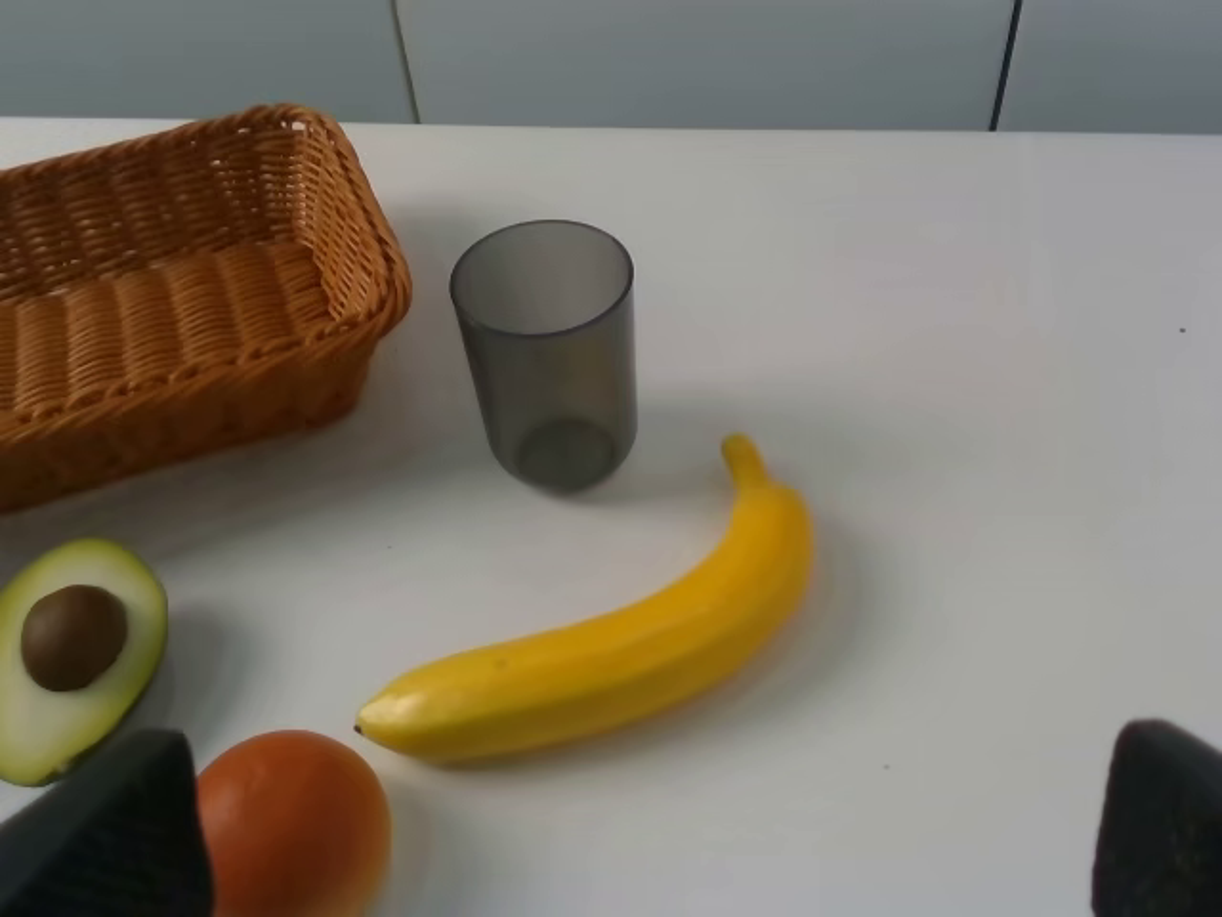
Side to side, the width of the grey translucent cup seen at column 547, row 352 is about 6 centimeters.
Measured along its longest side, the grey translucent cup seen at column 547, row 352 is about 11 centimeters.
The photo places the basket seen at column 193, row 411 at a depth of 47 centimeters.
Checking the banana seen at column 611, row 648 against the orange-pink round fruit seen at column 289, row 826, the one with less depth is the orange-pink round fruit.
